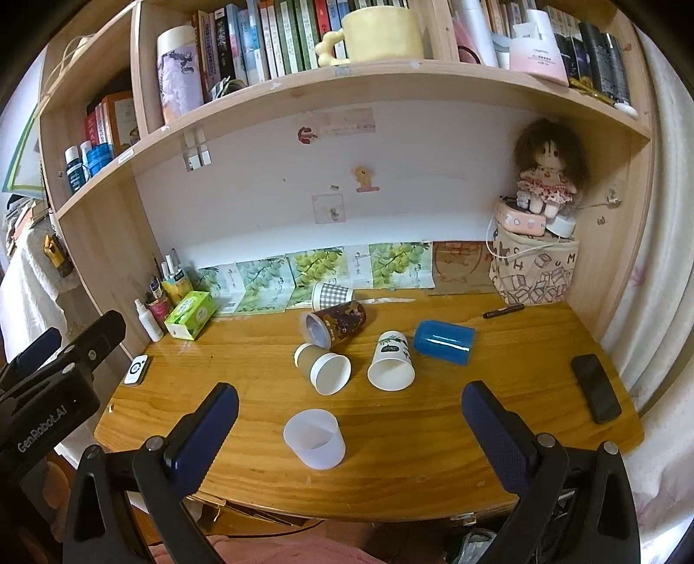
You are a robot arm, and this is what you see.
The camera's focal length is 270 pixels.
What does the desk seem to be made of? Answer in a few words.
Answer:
Varnished wood
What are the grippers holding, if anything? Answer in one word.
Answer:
Nothing
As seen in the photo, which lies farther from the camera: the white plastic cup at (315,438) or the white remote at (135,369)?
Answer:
white remote
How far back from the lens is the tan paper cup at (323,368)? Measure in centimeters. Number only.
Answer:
40.1
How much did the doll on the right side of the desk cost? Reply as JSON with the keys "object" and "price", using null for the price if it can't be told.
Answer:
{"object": "doll", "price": null}
